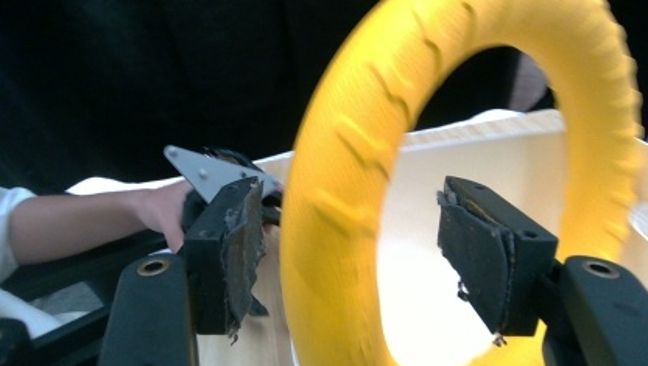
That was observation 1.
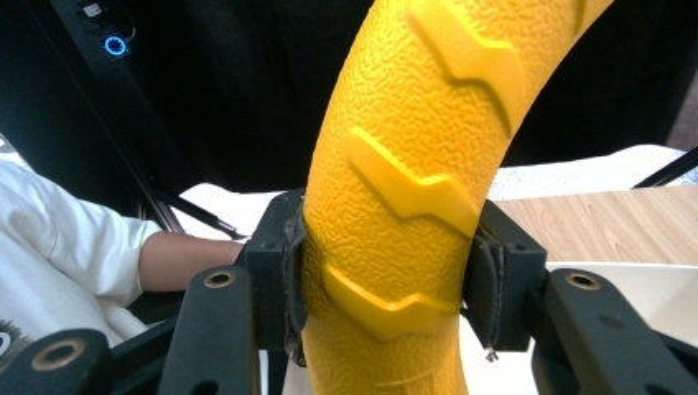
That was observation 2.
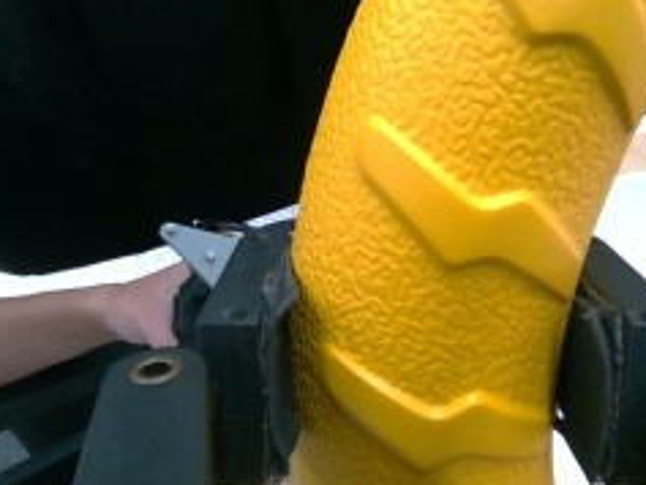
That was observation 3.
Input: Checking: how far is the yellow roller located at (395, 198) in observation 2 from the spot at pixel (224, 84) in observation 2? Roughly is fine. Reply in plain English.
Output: Looks like 1.26 m.
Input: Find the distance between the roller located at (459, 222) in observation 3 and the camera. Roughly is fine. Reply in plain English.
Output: I'd estimate 0.07 m.
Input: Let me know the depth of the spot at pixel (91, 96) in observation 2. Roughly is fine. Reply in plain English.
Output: The camera is 1.14 m from the spot at pixel (91, 96) in observation 2.
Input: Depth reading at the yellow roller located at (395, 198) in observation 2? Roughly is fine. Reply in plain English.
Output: About 0.07 m from the camera.
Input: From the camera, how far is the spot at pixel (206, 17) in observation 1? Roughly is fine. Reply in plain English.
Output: The spot at pixel (206, 17) in observation 1 sits about 1.02 m away.
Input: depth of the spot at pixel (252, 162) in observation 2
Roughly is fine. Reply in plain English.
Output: Roughly 1.40 m.
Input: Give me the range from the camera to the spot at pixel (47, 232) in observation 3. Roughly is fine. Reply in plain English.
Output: I'd say 1.44 m.
